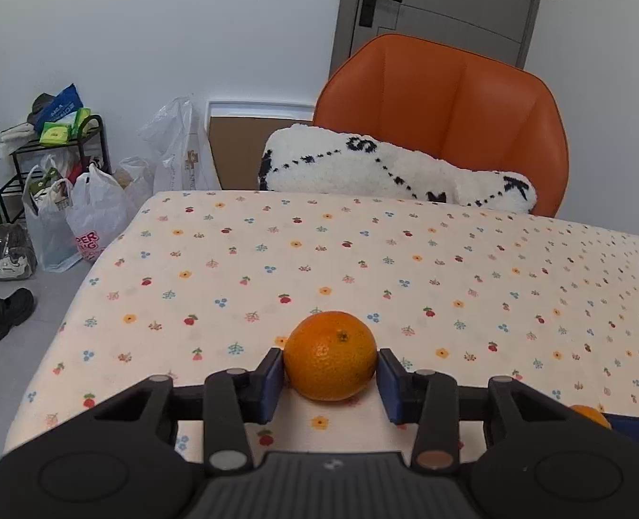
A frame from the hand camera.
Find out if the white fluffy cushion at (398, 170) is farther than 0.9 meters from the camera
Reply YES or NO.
NO
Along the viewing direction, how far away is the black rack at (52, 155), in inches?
The camera sees the black rack at (52, 155) at a depth of 45.0 inches.
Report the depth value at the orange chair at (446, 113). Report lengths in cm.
The orange chair at (446, 113) appears at a camera distance of 60.7 centimeters.
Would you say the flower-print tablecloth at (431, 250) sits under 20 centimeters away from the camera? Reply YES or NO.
NO
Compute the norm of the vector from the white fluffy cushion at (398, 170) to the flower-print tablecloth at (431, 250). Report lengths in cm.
The flower-print tablecloth at (431, 250) lies at a distance from the white fluffy cushion at (398, 170) of about 32.3 centimeters.
